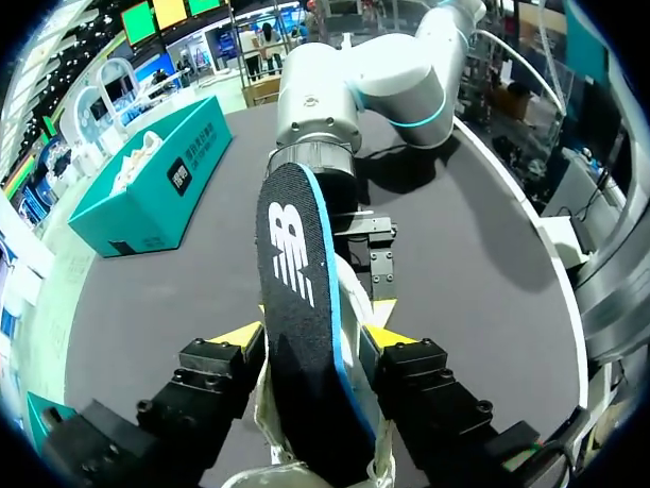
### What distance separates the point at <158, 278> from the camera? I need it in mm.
Estimated at 291 millimetres.

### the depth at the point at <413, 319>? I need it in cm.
About 21.9 centimetres.

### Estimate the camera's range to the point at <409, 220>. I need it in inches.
11.7 inches, roughly.

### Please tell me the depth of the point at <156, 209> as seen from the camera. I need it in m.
Estimated at 0.271 metres.

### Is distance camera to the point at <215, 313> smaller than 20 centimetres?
No

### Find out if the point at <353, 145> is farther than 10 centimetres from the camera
Yes

